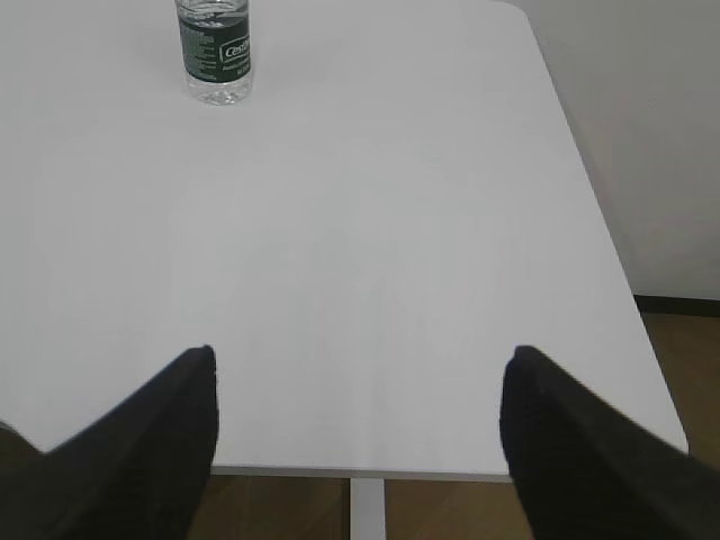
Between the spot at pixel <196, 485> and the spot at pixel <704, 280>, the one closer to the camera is the spot at pixel <196, 485>.
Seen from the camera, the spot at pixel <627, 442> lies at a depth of 81 millimetres.
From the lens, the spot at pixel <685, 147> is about 916 millimetres away.
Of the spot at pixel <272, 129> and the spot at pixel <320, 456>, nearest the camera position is the spot at pixel <320, 456>.
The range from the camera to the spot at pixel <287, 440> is 333 millimetres.
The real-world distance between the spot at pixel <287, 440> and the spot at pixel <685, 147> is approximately 867 millimetres.
